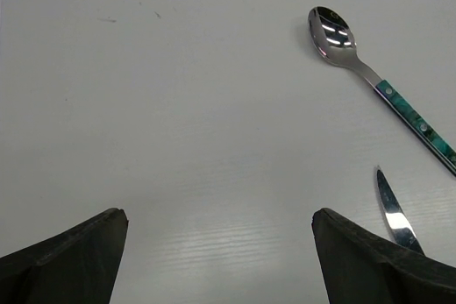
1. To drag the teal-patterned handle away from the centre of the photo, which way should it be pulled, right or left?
right
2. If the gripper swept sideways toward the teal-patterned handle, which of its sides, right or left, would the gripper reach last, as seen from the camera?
right
